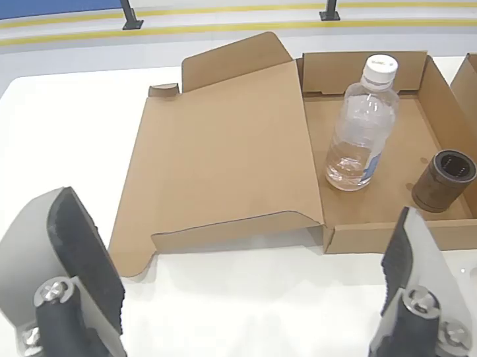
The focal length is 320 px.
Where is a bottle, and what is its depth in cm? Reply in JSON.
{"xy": [369, 112], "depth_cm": 32.5}
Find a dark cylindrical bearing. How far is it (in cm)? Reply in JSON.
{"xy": [450, 170], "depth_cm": 38.6}
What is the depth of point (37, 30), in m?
2.352
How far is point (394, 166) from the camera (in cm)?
45.7
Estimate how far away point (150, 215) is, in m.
0.420
